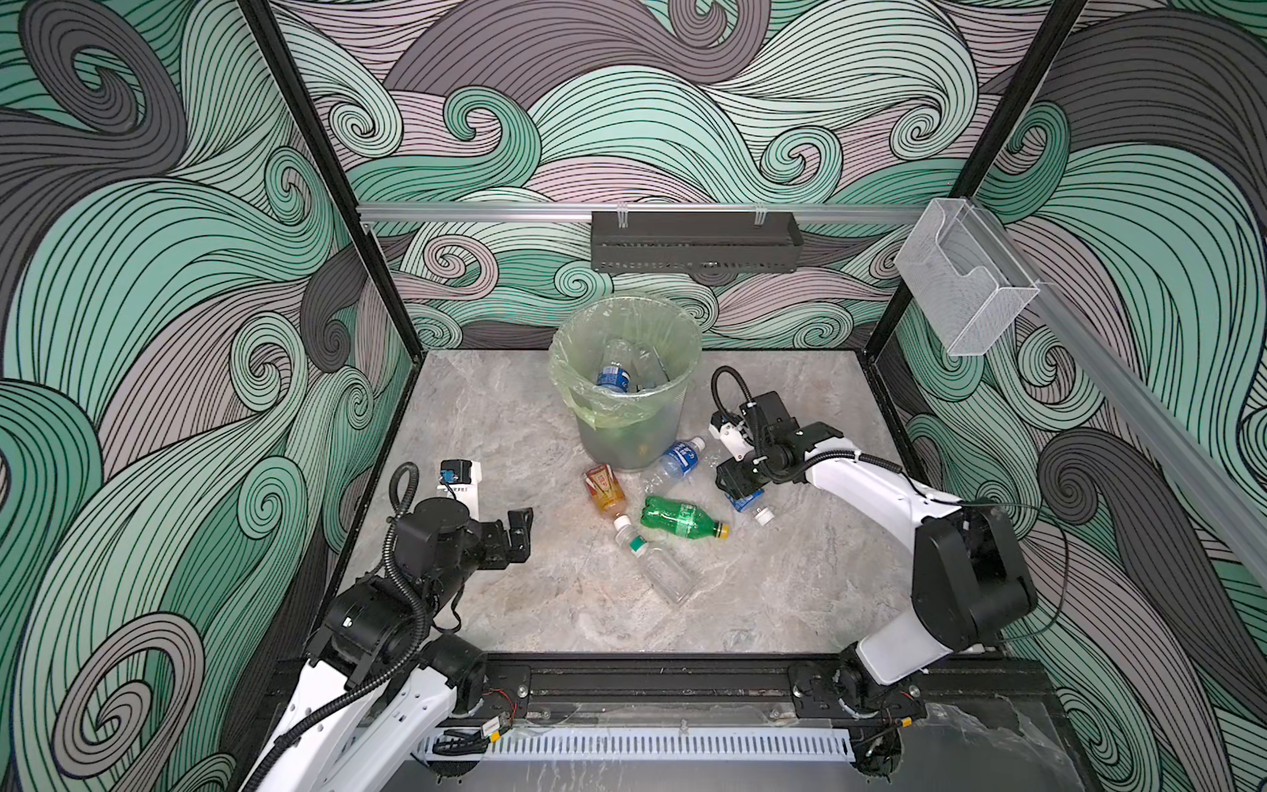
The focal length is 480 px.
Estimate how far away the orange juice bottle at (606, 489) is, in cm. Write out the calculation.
Opposite edges: (593, 466), (619, 512)
Real span ~ 10.2 cm
Span in the image = sqrt((619 - 593)**2 + (512 - 466)**2) = 53 px
Distance from the camera = focal length * real span / span in the image = 480 * 10.2 / 53 = 92.4 cm
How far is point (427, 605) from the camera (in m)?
0.482
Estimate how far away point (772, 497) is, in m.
0.970
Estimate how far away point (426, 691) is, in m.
0.613
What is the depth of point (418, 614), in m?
0.468
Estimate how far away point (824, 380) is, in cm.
118.1
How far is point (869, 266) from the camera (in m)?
1.091
